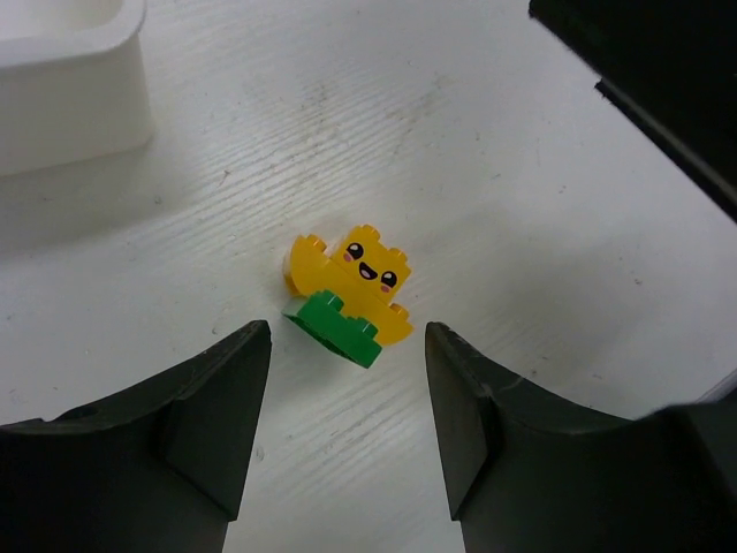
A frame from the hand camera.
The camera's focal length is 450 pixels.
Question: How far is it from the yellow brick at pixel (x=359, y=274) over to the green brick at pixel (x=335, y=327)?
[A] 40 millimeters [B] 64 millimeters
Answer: A

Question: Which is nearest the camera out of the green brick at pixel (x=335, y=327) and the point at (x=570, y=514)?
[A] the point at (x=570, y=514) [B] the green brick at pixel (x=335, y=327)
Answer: A

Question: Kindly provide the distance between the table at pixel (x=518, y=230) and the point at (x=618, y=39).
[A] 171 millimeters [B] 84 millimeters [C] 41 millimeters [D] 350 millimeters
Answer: A

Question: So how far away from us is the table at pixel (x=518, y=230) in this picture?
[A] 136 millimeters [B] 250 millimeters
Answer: B

